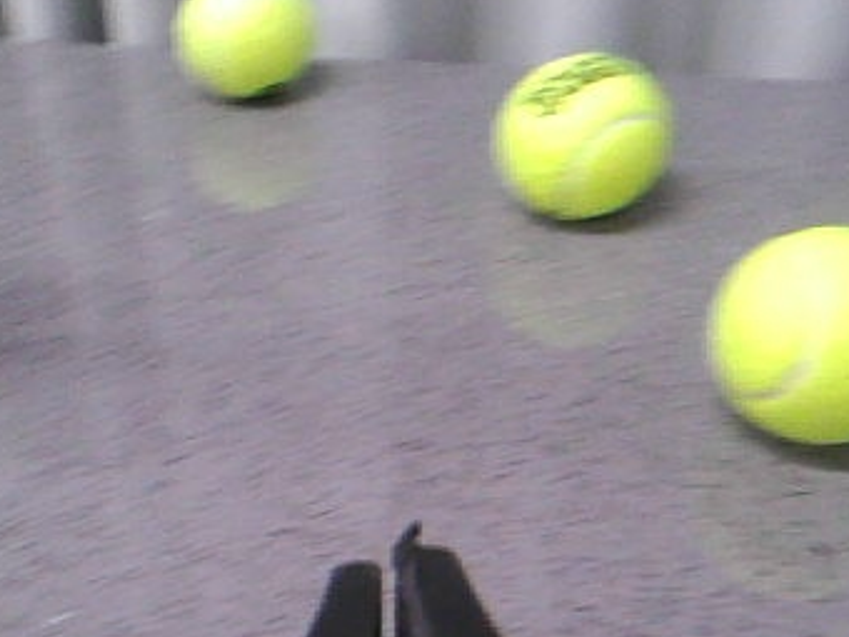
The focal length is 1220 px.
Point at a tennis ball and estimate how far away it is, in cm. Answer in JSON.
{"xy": [835, 316], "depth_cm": 34.0}
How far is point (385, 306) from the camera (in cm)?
45.0
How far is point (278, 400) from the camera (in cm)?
40.2
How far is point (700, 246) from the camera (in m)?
0.476
